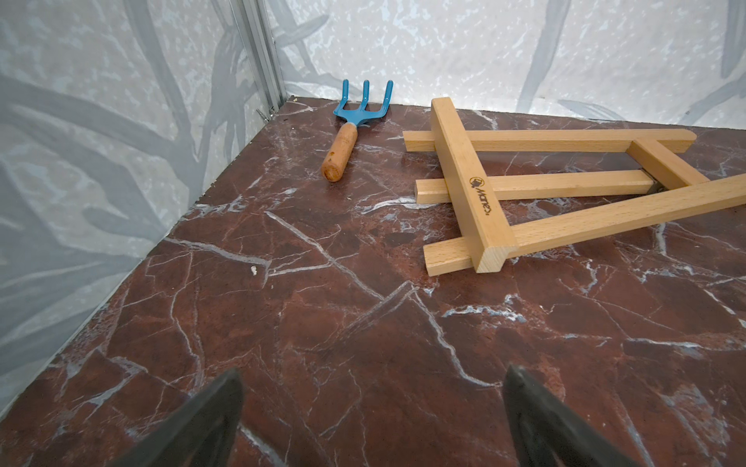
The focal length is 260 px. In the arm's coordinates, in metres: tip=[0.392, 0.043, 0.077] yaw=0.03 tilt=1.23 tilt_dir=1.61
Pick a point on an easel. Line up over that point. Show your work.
Easel: pixel (490, 242)
Spot straight below the gripper: (375, 420)
Offset right in the picture ≈ 0.073 m
Offset up in the picture ≈ 0.076 m
Picture right, in the arm's axes = (cos(yaw), sin(yaw)) = (cos(0.03), sin(0.03)) = (1.000, 0.030)
Picture up, in the arm's axes = (-sin(yaw), cos(yaw)) = (-0.030, 1.000)
Move = offset right · picture right + offset up · picture up = 0.073 · (1.000, 0.030) + 0.076 · (-0.030, 1.000) = (0.071, 0.078) m
Goal = tip + move = (0.392, 0.043) + (0.071, 0.078) = (0.463, 0.121) m
Length of the move = √(0.071² + 0.078²) = 0.105 m
Already lined up (within 0.02 m)? 0.105 ≥ 0.02, so no
